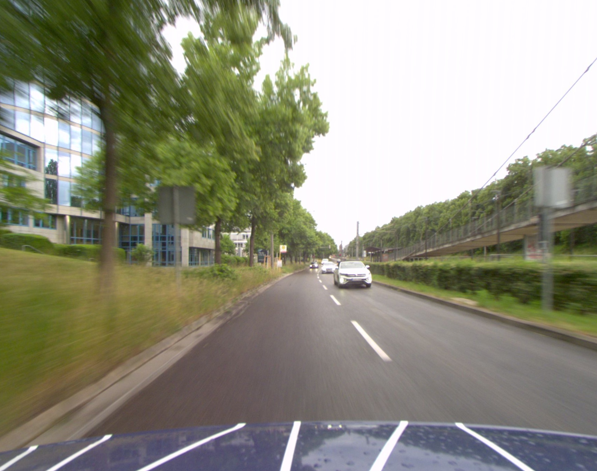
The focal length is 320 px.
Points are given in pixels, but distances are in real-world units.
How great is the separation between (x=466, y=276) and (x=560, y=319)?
217 inches

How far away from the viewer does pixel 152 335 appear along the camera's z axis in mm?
4817

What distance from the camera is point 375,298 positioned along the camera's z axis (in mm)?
12300

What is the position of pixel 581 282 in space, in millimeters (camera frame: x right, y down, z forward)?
(6626, 1120, 7321)

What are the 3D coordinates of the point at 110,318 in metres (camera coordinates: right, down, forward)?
(-2.66, 1.19, 4.38)

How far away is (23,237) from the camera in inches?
894

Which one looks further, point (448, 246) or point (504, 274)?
point (448, 246)

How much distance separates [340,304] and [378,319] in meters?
2.80

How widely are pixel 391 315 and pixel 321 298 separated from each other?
4.33m

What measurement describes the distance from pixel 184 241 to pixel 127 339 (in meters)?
43.6

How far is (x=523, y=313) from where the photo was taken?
7.50 m

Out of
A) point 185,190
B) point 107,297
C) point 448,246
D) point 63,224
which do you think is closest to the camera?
point 107,297

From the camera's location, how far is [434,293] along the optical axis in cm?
1224

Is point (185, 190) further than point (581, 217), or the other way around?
point (581, 217)

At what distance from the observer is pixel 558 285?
8.03 meters

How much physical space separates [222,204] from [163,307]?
178 inches

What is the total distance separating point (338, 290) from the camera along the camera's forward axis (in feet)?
51.5

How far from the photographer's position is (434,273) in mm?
15982

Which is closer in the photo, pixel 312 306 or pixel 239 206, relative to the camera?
pixel 312 306

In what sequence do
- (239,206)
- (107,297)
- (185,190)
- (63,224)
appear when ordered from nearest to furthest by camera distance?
(107,297)
(185,190)
(239,206)
(63,224)

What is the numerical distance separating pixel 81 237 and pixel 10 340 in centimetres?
4601

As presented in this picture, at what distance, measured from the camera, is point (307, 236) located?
46.4 metres

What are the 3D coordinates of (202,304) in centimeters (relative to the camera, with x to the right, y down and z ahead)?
(-237, 171, 764)
